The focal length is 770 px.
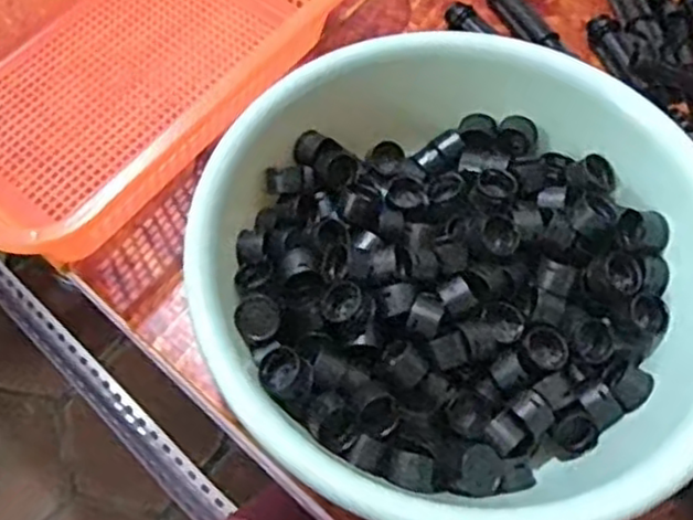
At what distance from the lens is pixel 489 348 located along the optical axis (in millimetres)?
465

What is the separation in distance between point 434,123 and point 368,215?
3.83 inches

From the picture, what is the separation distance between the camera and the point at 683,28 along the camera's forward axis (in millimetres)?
618

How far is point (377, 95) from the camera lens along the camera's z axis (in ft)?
1.697

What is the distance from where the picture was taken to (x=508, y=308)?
479 mm

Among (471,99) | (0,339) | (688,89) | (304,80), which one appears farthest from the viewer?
(0,339)

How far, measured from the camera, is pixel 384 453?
1.414 ft

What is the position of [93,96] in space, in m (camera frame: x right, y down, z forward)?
(-0.202, -0.130, 0.592)

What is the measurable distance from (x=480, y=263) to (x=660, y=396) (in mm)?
119

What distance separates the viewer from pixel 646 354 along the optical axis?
1.573ft

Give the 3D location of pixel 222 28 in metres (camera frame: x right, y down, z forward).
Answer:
(-0.102, -0.190, 0.611)

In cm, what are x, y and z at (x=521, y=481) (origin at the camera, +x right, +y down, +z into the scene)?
(9.4, 11.8, 44.6)

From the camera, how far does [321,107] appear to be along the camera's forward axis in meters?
0.501

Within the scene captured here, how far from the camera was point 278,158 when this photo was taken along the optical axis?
1.625 feet

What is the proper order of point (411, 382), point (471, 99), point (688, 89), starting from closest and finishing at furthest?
point (411, 382)
point (471, 99)
point (688, 89)

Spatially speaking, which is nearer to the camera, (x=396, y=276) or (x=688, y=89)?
(x=396, y=276)

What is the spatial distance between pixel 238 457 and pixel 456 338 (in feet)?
2.486

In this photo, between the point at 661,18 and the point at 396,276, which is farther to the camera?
the point at 661,18

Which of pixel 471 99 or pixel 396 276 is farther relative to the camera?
pixel 471 99

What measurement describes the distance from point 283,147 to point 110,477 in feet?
2.674

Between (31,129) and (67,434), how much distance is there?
710 mm

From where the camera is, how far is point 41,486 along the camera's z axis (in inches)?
44.48

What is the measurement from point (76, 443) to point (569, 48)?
0.912 meters
